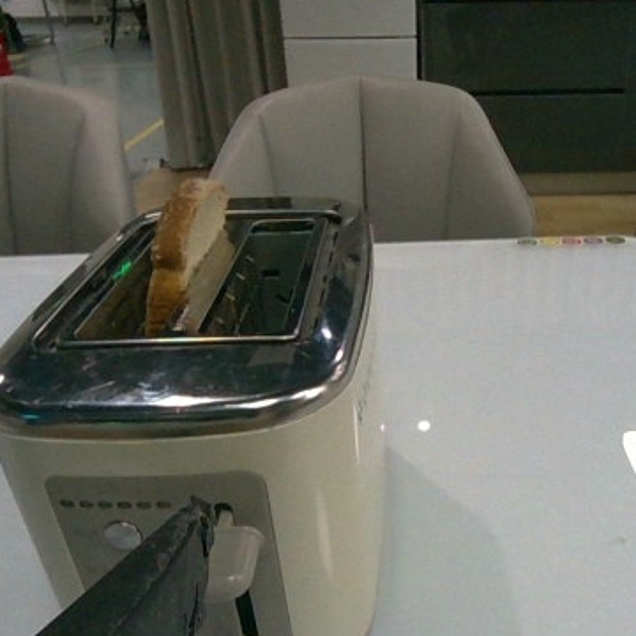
How far does the hand need to go straight ahead to be even with the bread at column 193, row 218? I need it in mm.
roughly 247 mm

aim check on the toaster at column 244, row 412, tolerance 49 mm
no

After going 100 mm forward, am I still short of the toaster at column 244, row 412?
yes

How far left or right should I steer the arm to line up with the bread at column 193, row 218? I need it in mm.
left 114 mm

